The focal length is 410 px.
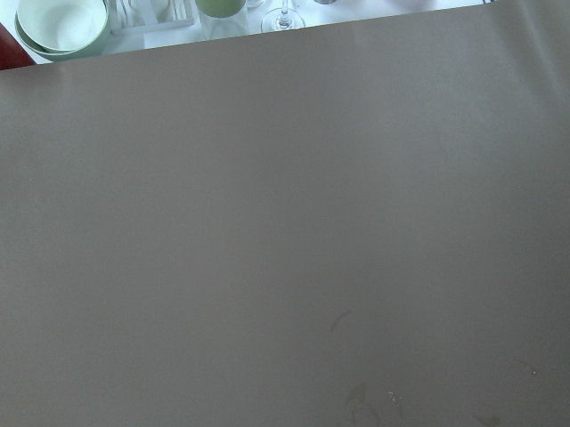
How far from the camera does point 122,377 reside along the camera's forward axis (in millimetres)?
429

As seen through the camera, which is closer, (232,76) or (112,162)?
(112,162)

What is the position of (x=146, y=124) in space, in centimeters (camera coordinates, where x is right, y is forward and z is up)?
(-16.9, 50.4, 11.2)

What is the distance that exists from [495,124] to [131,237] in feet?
1.514

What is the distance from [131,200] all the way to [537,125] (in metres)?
0.506

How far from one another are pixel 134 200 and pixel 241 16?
1.052 feet

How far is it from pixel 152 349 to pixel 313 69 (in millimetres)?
384

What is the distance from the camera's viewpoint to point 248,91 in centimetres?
52.0

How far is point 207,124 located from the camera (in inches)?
19.94

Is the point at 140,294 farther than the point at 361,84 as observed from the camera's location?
No

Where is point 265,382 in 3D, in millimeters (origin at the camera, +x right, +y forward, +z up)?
(-20, 433, -174)

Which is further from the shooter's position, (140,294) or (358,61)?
(358,61)

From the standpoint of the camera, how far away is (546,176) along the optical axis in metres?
0.502

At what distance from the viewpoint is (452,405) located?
43.2cm

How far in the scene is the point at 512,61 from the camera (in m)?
0.543

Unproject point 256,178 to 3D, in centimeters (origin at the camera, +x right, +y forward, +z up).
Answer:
(-3.5, 49.0, 4.5)

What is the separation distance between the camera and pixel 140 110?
20.01 inches

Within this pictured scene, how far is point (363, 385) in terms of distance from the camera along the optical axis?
0.435 metres

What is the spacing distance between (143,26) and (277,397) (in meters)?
0.572

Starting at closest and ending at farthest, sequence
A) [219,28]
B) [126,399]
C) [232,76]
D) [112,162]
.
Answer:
[126,399]
[112,162]
[232,76]
[219,28]

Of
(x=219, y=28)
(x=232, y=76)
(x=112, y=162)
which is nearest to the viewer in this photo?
(x=112, y=162)

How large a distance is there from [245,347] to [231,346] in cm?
1.5

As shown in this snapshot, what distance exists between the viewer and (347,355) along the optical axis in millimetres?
442
